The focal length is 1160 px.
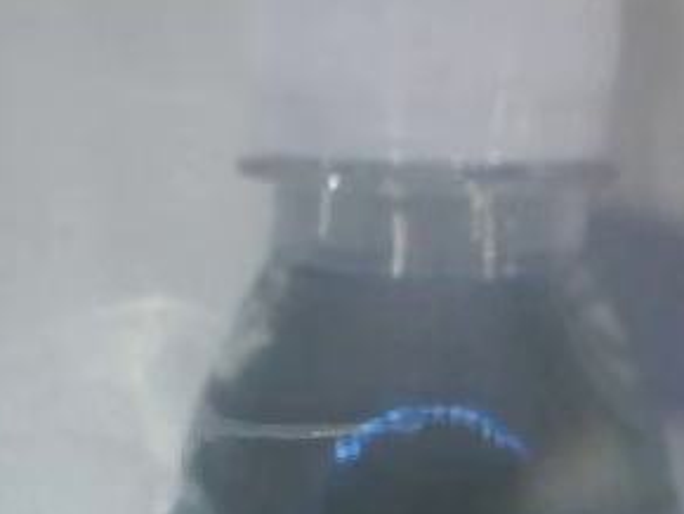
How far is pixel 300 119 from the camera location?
0.135 metres

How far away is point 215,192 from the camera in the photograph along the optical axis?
0.452ft

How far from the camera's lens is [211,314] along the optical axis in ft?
0.460

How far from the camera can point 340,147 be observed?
134mm

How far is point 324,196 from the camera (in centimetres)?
13.6

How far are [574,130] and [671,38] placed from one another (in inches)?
0.55

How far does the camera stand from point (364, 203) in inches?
5.32

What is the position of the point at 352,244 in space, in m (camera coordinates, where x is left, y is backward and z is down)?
(-0.001, -0.136, -0.001)

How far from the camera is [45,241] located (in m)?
0.142

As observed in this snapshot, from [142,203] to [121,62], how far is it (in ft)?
0.054

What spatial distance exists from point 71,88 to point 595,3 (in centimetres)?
6.1

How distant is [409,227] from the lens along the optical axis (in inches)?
5.29

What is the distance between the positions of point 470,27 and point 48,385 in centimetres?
6.7

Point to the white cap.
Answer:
[432,41]

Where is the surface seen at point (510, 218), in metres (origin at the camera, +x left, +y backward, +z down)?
(-0.019, -0.133, -0.004)
